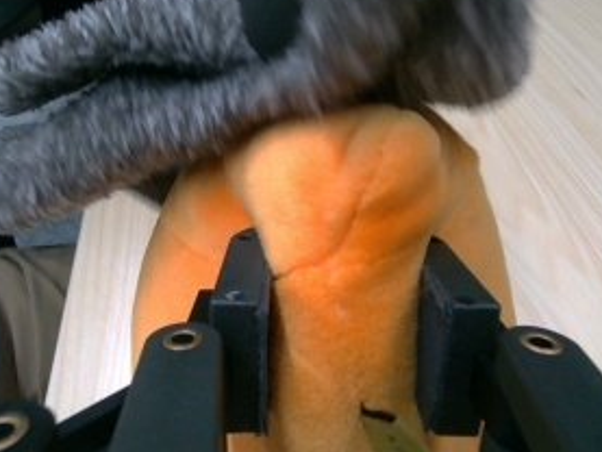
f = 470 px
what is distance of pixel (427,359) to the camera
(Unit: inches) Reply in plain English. The estimated depth of pixel (427,359) from the camera is 3.2 inches.
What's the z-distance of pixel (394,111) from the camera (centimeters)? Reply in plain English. The depth of pixel (394,111) is 7.9 centimeters.
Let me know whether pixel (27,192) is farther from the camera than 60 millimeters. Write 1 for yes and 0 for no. 1
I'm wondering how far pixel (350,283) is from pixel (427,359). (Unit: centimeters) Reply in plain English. A straight line from pixel (427,359) to pixel (350,283) would be 1.9 centimeters long.
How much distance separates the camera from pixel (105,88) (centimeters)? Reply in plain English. The estimated depth of pixel (105,88) from the camera is 10.0 centimeters.
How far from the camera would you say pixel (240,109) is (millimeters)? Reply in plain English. The range from the camera to pixel (240,109) is 94 millimeters.
